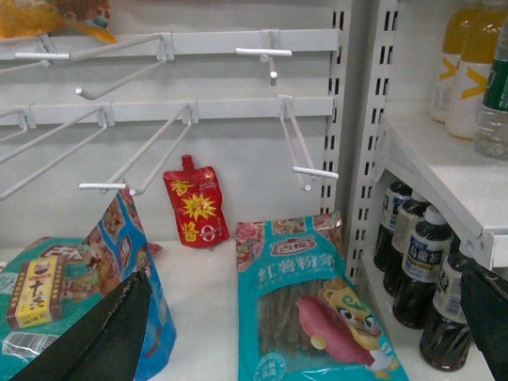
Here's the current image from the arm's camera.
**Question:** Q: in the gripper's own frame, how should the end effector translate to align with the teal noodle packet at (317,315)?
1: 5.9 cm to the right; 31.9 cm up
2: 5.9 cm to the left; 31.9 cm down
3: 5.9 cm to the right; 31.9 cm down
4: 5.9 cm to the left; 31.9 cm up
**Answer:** 3

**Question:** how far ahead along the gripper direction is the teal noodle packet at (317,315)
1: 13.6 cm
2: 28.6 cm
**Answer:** 2

